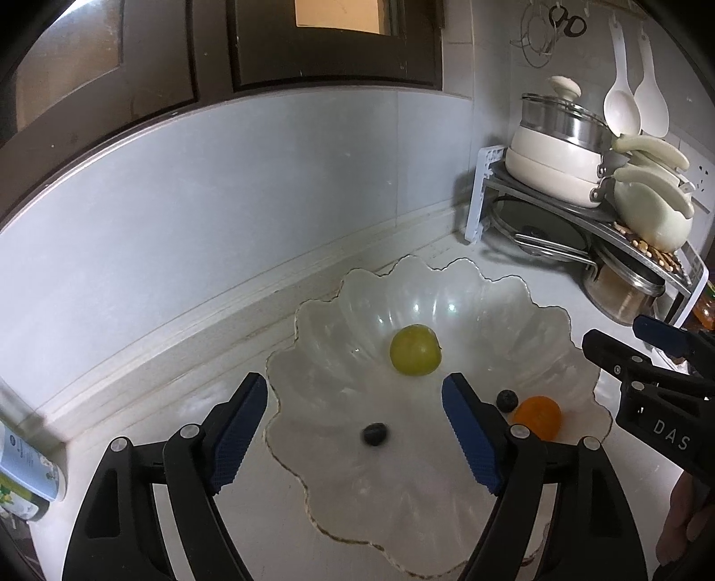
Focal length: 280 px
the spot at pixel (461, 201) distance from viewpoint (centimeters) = 46.2
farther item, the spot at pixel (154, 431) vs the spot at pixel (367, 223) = spot at pixel (367, 223)
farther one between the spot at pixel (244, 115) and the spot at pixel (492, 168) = spot at pixel (492, 168)
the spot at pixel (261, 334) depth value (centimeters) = 30.9
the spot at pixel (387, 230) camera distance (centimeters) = 37.7
